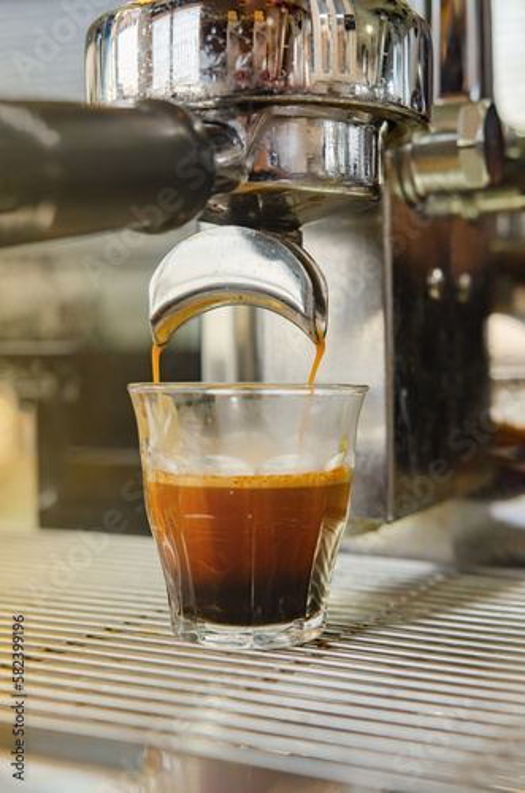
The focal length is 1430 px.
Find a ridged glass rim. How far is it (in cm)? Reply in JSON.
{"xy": [241, 389], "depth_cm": 37.4}
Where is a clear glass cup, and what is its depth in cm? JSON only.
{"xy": [246, 505], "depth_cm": 37.3}
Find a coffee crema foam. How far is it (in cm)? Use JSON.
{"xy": [252, 479], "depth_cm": 37.3}
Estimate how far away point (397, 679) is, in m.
0.341
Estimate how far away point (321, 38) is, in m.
0.342
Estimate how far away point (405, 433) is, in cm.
45.6
